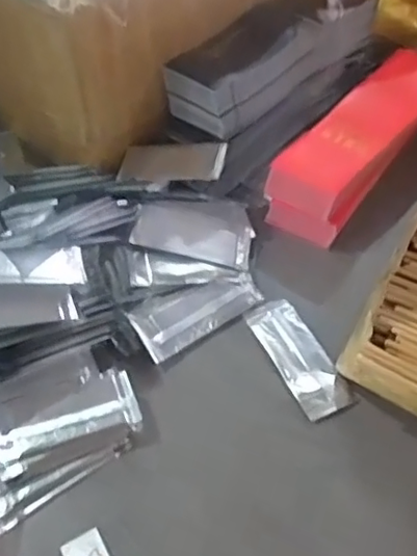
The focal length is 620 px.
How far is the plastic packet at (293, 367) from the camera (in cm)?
56.0
